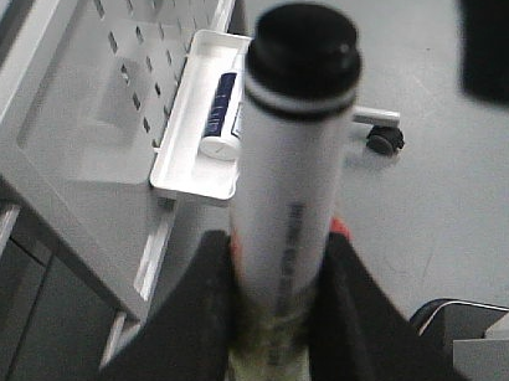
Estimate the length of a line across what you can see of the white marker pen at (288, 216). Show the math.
Real size ≈ 1.5 cm
Opposite edges: (232, 206), (330, 224)
Apparent size = √((330 − 232)² + (224 − 206)²) = 100 px
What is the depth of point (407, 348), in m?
0.077
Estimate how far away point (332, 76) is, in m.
0.072
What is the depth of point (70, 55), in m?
0.391
